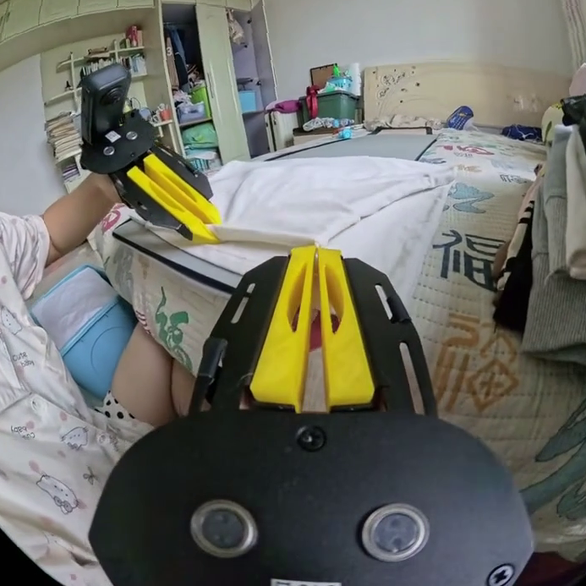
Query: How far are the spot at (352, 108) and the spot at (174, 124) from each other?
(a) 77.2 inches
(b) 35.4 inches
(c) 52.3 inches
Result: a
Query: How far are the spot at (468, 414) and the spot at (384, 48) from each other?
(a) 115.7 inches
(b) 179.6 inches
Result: a
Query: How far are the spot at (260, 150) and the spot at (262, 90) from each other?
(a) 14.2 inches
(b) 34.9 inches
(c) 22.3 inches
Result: b
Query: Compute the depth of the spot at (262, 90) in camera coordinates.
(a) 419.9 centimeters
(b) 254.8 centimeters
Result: b
